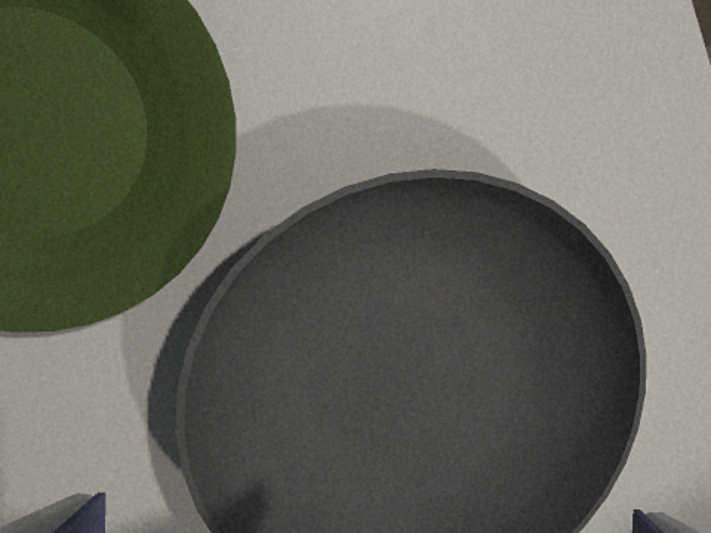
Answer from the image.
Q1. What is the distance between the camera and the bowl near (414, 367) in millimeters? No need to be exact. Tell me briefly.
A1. Its depth is about 330 mm.

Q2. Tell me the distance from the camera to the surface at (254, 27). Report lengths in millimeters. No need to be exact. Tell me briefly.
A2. Close to 286 mm.

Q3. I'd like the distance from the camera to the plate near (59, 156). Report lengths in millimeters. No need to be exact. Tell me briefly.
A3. Looks like 282 mm.

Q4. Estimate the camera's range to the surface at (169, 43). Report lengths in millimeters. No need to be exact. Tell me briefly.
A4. Approximately 270 mm.

